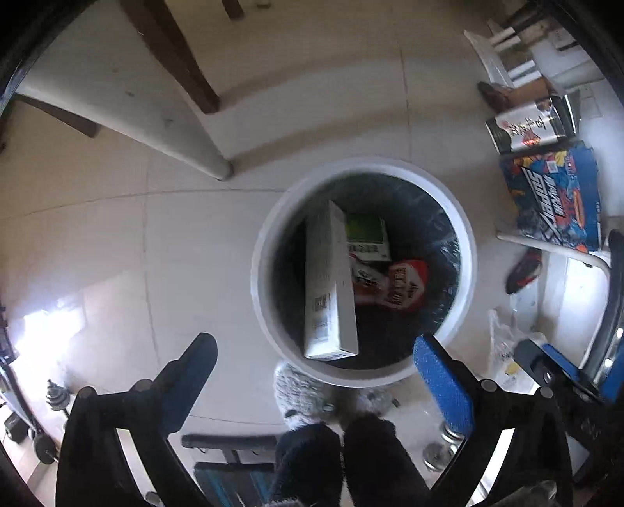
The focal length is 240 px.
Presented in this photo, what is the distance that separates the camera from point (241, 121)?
438 millimetres

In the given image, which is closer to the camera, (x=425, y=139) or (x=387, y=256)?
(x=387, y=256)

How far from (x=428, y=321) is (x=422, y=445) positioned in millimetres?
771

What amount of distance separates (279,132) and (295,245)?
304mm

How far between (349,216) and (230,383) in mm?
488

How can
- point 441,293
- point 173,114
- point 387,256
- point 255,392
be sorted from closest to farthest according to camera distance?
point 173,114
point 441,293
point 387,256
point 255,392

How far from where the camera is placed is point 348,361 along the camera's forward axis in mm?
271

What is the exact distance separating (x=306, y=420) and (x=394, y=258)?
1.279ft

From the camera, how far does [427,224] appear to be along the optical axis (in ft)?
0.92

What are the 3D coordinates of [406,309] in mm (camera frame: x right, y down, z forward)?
(138, 63, 327)

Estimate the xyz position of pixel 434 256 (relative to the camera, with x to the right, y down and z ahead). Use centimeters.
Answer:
(16.5, -1.3, 29.5)

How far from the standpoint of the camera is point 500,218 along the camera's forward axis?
0.54 meters

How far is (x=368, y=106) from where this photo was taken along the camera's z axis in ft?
1.51

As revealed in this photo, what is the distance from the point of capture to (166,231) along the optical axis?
1.501 feet

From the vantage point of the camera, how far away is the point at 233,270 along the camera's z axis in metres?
0.49

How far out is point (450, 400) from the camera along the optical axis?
0.07 m

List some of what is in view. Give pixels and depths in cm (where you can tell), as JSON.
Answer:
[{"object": "white rack", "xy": [554, 250]}, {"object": "long white box", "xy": [332, 289], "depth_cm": 24.2}, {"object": "round white trash bin", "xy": [269, 218], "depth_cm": 22.5}, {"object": "red snack bag", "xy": [402, 285], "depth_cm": 34.3}, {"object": "green box", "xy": [367, 234], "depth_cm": 36.0}, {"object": "table leg", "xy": [183, 129], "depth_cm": 19.7}]

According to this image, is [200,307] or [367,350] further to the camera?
[200,307]
